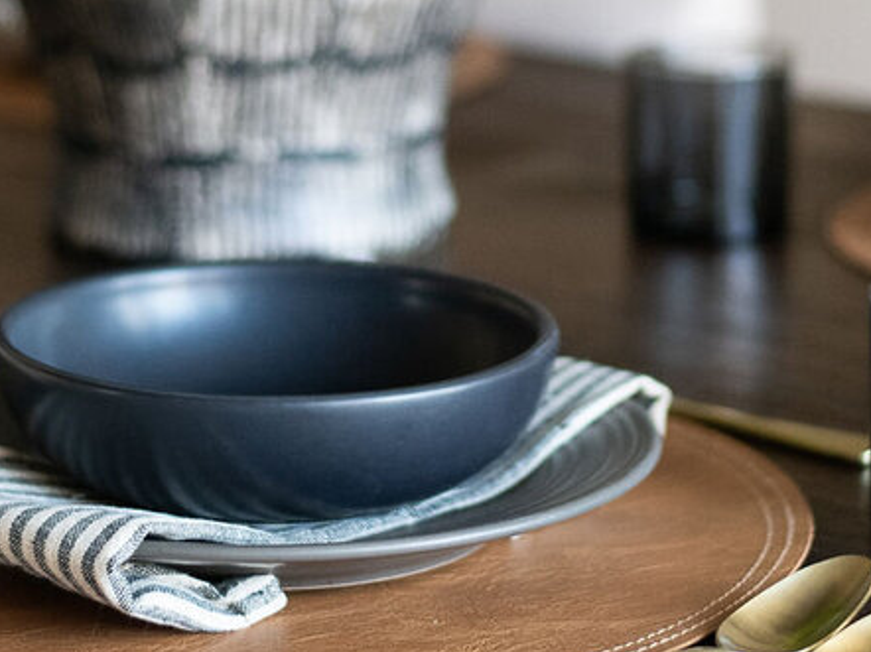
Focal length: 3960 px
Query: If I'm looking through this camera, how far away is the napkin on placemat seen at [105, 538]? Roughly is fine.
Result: 1.2 meters.
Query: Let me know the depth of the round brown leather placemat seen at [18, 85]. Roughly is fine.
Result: 2.1 meters.
